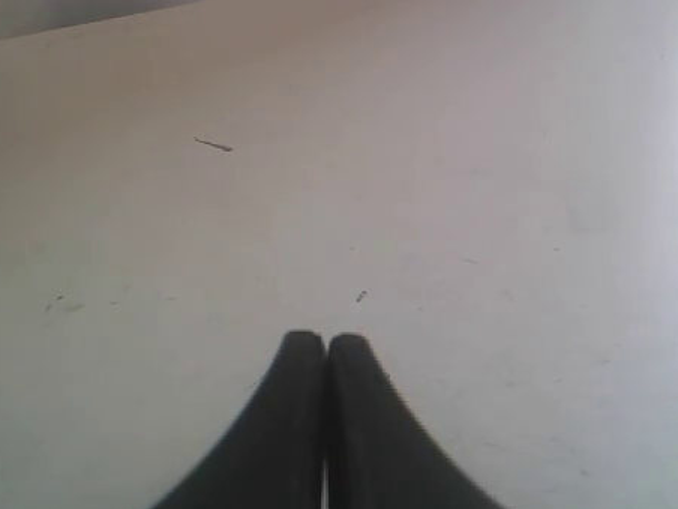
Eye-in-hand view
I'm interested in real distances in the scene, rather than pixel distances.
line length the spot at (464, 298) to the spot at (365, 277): 5.0 centimetres
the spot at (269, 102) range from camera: 51.8 centimetres
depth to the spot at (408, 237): 38.7 centimetres
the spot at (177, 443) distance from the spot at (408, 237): 15.3 centimetres
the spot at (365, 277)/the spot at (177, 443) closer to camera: the spot at (177, 443)
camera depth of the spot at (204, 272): 39.2 centimetres
